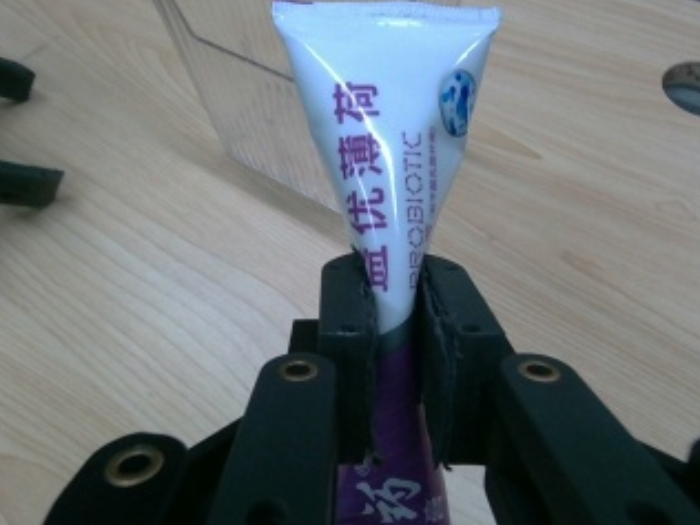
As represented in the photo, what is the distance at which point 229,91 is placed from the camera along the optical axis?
22.2 centimetres

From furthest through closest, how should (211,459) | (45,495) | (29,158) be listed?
(29,158)
(45,495)
(211,459)

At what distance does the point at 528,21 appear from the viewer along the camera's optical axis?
0.333 meters

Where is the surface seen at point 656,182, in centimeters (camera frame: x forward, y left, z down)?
(26.2, -16.7, -4.4)

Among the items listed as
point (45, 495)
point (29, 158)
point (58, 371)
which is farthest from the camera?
point (29, 158)

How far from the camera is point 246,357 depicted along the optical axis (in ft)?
0.735

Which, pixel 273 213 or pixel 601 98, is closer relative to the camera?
pixel 273 213

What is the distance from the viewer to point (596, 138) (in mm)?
279

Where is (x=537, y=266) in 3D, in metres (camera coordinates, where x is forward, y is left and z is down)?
(0.241, -0.093, 0.002)

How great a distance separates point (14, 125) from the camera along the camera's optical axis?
30.7 centimetres

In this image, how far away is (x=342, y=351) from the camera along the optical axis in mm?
76

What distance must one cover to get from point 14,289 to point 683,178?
0.362 metres

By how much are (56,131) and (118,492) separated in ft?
1.036

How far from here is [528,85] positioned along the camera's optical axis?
30.3 cm

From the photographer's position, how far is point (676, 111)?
28.6 centimetres

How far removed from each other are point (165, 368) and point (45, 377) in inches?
2.24

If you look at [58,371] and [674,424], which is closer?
[674,424]

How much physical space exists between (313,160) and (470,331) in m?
0.165

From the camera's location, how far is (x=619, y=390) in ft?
0.687

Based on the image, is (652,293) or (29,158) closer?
(652,293)

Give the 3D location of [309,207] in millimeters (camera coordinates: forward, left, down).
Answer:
(264, 23, -30)

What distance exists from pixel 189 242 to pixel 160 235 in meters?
0.017
